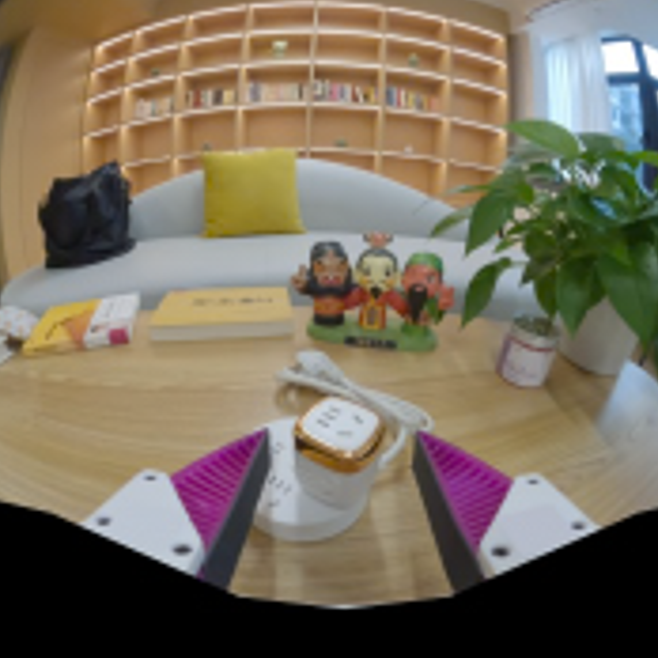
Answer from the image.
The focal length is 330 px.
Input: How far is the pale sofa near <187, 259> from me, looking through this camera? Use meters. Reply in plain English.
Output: Its depth is about 0.931 m.
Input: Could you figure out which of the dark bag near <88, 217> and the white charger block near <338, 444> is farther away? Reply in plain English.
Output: I'd go with the dark bag.
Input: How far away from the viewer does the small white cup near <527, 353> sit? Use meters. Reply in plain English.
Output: 0.327 m or so.
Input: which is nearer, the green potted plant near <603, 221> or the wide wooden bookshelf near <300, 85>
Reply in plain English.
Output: The green potted plant is closer to the camera.
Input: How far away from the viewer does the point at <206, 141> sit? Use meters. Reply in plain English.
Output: 2.362 m or so.
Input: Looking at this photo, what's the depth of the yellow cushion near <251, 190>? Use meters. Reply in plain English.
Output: Roughly 1.182 m from the viewpoint.
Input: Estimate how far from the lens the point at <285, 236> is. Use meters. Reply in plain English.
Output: Estimated at 1.214 m.
